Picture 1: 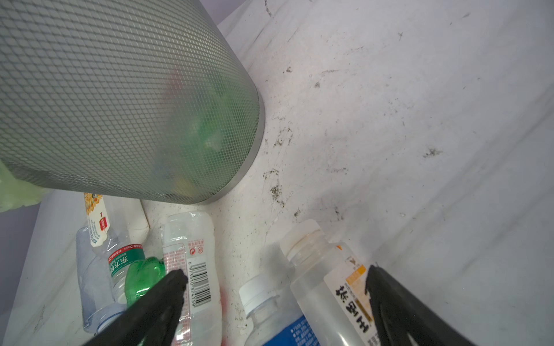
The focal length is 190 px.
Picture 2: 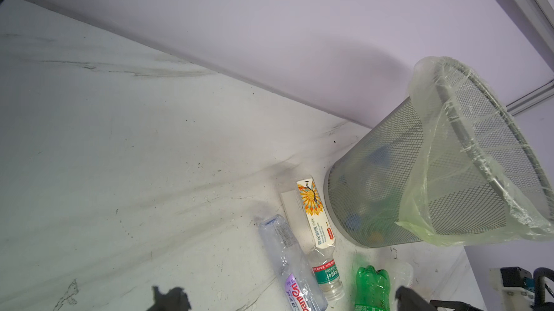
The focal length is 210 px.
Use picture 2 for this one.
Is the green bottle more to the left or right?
right
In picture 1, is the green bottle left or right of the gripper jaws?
left
